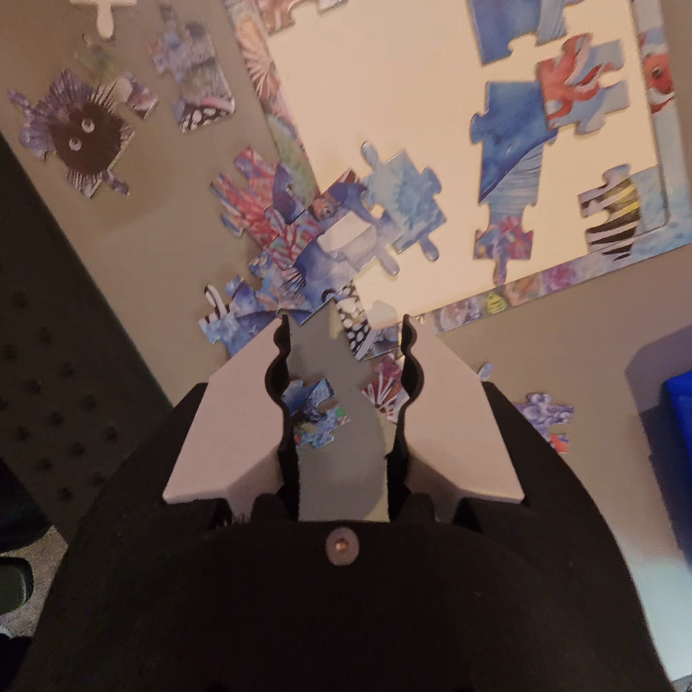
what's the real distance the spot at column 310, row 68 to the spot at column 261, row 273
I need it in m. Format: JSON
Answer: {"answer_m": 0.113}
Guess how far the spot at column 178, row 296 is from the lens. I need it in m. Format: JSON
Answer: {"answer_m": 0.177}
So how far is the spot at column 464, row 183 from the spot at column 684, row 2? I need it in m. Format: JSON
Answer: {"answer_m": 0.142}
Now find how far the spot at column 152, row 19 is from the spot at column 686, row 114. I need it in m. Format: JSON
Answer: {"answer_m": 0.297}
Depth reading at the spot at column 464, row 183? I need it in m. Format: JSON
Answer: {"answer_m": 0.169}
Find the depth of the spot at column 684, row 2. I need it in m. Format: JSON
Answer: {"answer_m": 0.154}
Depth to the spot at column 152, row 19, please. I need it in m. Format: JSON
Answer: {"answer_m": 0.153}
